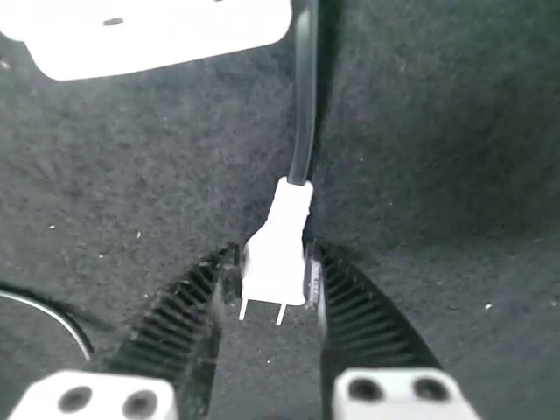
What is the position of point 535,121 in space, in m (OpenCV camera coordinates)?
(0.061, -0.019, 0.093)

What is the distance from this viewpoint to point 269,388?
16.6 cm

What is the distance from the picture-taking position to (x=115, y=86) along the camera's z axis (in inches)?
3.71

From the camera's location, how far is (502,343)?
0.140 meters

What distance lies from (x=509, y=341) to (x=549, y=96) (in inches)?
3.56

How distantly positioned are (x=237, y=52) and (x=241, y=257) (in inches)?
2.28

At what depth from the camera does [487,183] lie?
0.103 meters

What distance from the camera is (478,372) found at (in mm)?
151

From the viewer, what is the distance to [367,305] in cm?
9.8

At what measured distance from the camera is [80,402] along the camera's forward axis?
0.074 meters

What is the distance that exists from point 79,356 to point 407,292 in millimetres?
131

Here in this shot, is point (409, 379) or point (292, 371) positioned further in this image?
point (292, 371)

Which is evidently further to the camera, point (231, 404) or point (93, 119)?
point (231, 404)

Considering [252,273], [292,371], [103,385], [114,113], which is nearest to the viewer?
[103,385]

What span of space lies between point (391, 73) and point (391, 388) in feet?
0.213

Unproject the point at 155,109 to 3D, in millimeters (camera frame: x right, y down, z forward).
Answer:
(-29, -23, 97)

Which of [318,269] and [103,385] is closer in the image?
[103,385]

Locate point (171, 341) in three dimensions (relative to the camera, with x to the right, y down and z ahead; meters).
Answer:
(-0.023, 0.031, 0.089)

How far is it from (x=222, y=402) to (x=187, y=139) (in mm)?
126

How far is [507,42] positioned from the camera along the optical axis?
0.273 feet

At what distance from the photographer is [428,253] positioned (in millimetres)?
118

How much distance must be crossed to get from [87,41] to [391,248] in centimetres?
9.3

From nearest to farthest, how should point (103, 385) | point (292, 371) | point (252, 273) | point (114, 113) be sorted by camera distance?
point (103, 385)
point (114, 113)
point (252, 273)
point (292, 371)
